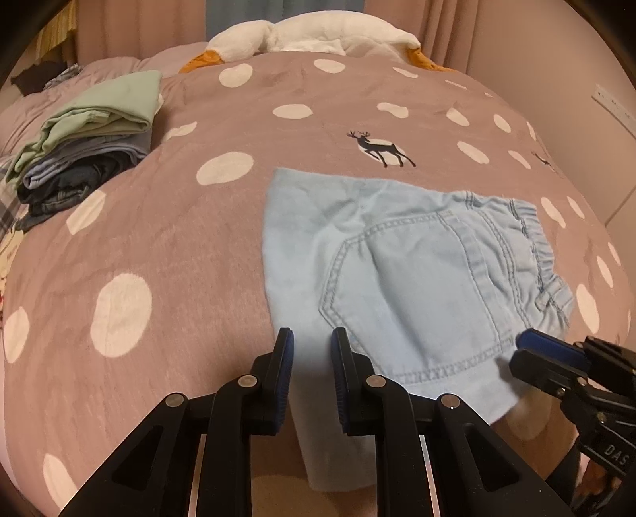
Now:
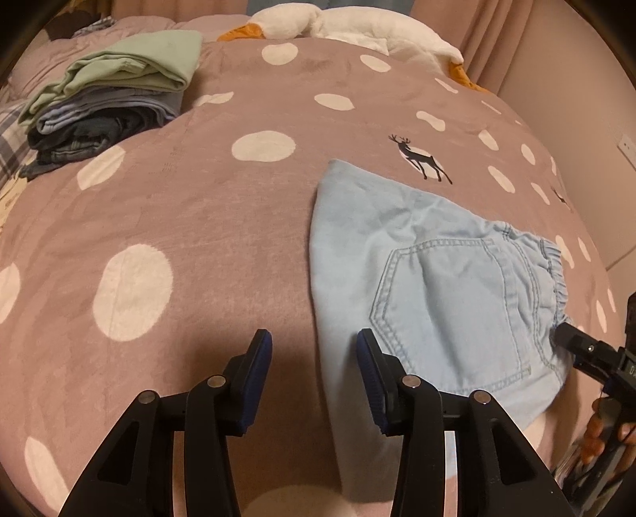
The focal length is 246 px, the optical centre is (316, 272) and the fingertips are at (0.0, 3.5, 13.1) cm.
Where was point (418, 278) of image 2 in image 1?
[368, 264]
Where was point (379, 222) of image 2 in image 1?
[323, 219]
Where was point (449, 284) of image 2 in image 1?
[399, 264]
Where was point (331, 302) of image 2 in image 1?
[283, 301]
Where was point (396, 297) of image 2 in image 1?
[342, 286]
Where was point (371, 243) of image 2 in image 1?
[319, 240]
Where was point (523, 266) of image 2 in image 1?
[489, 231]
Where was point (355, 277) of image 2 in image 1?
[304, 275]
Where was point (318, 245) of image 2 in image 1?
[268, 251]
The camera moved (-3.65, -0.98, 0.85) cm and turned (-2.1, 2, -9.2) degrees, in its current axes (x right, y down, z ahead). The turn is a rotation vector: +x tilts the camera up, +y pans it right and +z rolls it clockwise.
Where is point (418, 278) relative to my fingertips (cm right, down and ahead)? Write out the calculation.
In image 1: (368, 264)
Lens distortion: too large to triangulate
Depth by eye ≈ 14.4 cm
Right of the camera ≈ 6.3 cm
Down from the camera ≈ 0.4 cm
Offset = (right, down, depth) - fingertips = (6.3, 0.4, 14.4) - (0.0, 3.5, 13.1) = (6.3, -3.1, 1.3) cm
Between the fingers? no
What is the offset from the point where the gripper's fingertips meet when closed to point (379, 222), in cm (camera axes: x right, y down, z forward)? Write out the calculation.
In image 1: (323, 219)
Lens distortion: small
With the camera's turn undone = (323, 219) rotated by (2.1, -2, 9.2) degrees = (324, 211)
Shift in x = 324 - 379 = -55 px
Pixels from centre = 324 - 316 = 8 px
Depth = (focal length * move right - pixels from centre * move ahead) / shift = (246 * (-3.65) - 8 * 0.85) / (-55) = (-897.9 - 6.8) / (-55) = -904.7 / (-55) = 16.4 cm
Right of the camera = (x - centre x) * depth / focal length = (379 - 316) * 16.4 / 246 = 4.2 cm
Down from the camera = (y - centre y) * depth / focal length = (222 - 272) * 16.4 / 246 = -3.3 cm
Offset = (right, down, depth) - fingertips = (4.2, -3.3, 16.4) - (0.0, 3.5, 13.1) = (4.2, -6.8, 3.3) cm
Between the fingers? no
